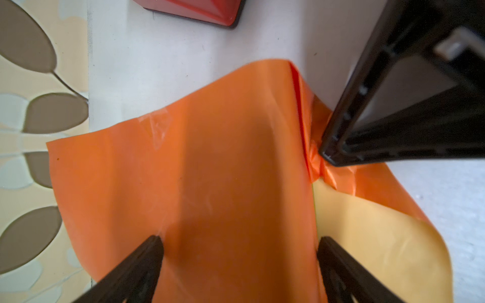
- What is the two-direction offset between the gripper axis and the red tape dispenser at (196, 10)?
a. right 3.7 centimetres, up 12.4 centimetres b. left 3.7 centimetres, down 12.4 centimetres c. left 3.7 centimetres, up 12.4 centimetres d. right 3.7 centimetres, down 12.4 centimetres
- c
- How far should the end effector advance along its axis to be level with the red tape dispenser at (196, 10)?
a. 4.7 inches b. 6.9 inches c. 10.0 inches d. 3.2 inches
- a
